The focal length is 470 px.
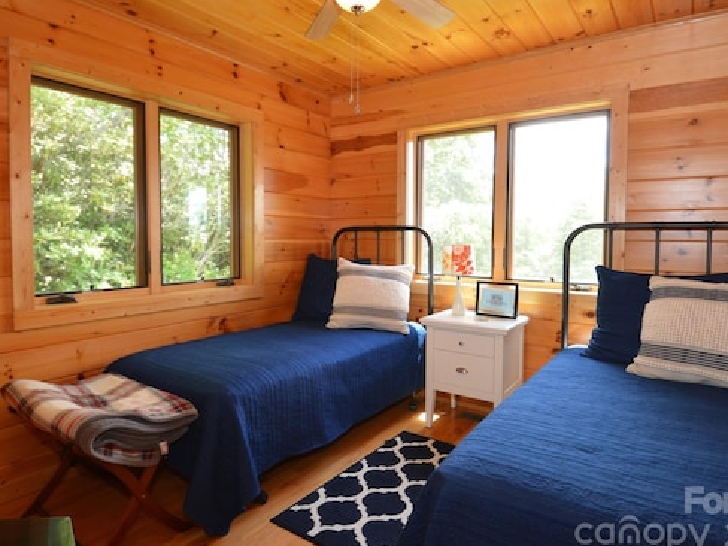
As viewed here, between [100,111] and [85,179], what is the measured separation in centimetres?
38

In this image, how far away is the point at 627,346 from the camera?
2.03m

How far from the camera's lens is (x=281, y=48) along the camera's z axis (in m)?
2.75

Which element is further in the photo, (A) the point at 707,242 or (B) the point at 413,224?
(B) the point at 413,224

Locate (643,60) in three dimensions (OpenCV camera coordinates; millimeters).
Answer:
(1479, -1126, 2443)

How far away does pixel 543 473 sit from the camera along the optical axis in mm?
1124

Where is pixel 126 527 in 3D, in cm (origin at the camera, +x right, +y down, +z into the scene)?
(-86, 92, 172)

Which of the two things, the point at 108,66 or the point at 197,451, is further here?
the point at 108,66

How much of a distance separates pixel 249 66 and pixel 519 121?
178 centimetres

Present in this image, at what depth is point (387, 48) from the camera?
2761mm

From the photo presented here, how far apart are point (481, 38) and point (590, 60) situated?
625mm

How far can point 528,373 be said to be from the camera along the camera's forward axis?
287 centimetres

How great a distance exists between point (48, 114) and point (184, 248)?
0.98 meters

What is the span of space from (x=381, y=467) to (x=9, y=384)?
5.41ft

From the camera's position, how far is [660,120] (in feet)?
7.88

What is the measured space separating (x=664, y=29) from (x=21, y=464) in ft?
12.2

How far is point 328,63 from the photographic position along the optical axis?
3008 millimetres

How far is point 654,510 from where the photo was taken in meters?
0.99

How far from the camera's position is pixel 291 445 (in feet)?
6.90

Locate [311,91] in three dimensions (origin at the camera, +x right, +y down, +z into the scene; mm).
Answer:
(-406, -1387, 3520)

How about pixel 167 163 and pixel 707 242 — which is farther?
pixel 167 163

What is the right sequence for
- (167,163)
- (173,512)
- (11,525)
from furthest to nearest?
1. (167,163)
2. (173,512)
3. (11,525)

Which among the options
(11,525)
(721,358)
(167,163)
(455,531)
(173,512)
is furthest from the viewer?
(167,163)
